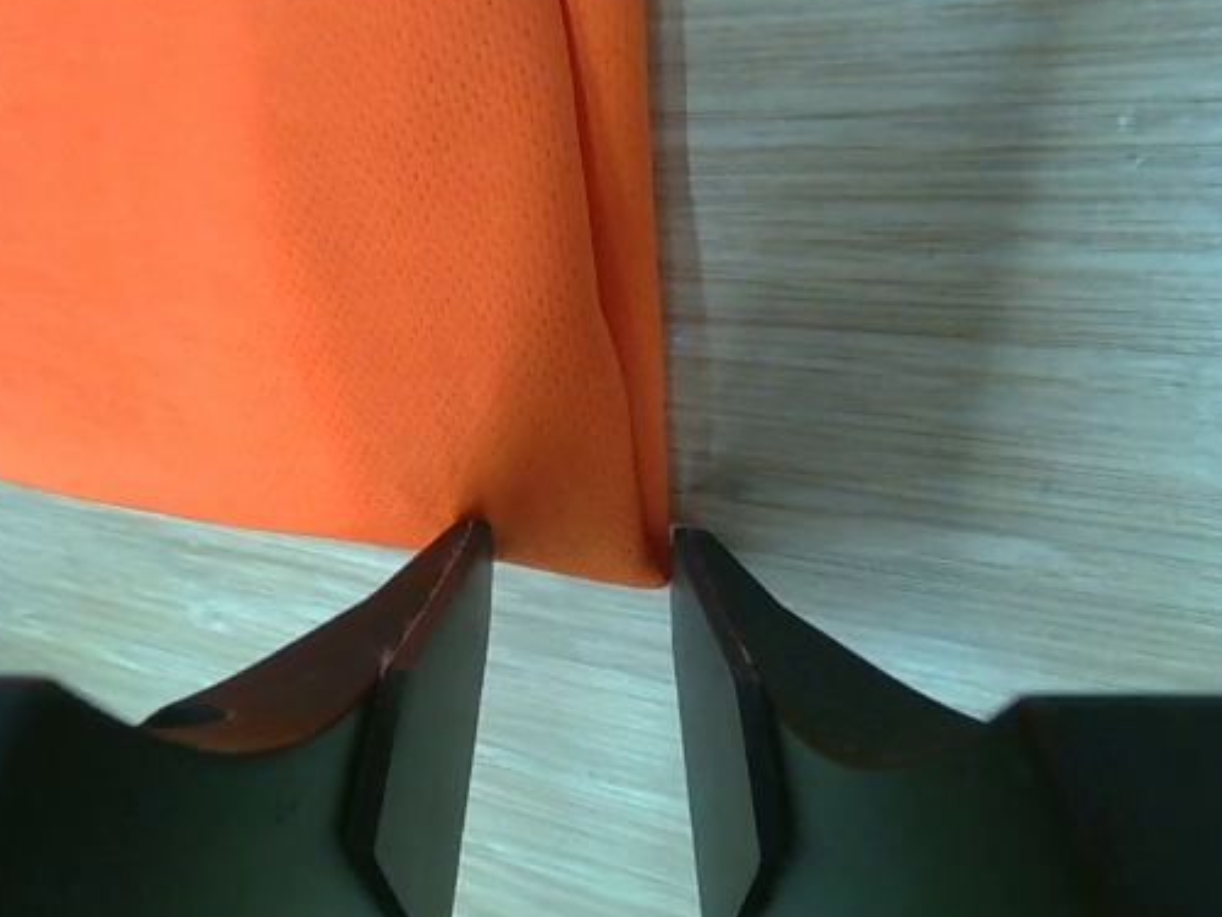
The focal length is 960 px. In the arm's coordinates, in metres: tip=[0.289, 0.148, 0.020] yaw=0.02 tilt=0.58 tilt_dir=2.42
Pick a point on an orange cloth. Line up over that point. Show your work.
Orange cloth: at (233, 201)
Spot straight below the gripper: (575, 548)
Gap right in the image: about -0.058 m
Gap up in the image: about 0.048 m
Image right, in the arm's axes = (cos(yaw), sin(yaw)) = (cos(0.02), sin(0.02)) = (1.000, 0.020)
Image up, in the arm's axes = (-sin(yaw), cos(yaw)) = (-0.020, 1.000)
Move = gap right * image right + gap up * image up = -0.058 * (1.000, 0.020) + 0.048 * (-0.020, 1.000) = (-0.059, 0.047) m
Goal = tip + move = (0.289, 0.148) + (-0.059, 0.047) = (0.230, 0.195) m
Distance to move = sqrt((-0.059)^2 + 0.047^2) = 0.075 m
Lined up before moving (within 0.02 m)? 0.075 >= 0.02, so no
